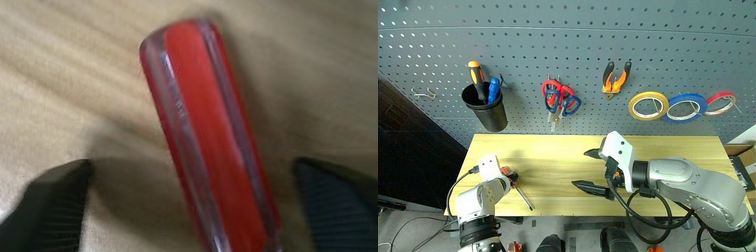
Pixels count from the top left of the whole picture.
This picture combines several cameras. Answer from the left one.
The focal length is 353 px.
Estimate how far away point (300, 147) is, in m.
0.10
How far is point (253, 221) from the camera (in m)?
0.09
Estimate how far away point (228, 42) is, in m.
0.10
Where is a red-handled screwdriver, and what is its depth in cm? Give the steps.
Pixel: (210, 152)
Opposite edges: (184, 193), (263, 168)
Size in pixels = √((263 - 184)² + (193 - 168)²) = 83 px
Physical size ≈ 2.1 cm
Distance = focal length × physical size / size in pixels = 353 × 2.1 / 83 = 8.9 cm
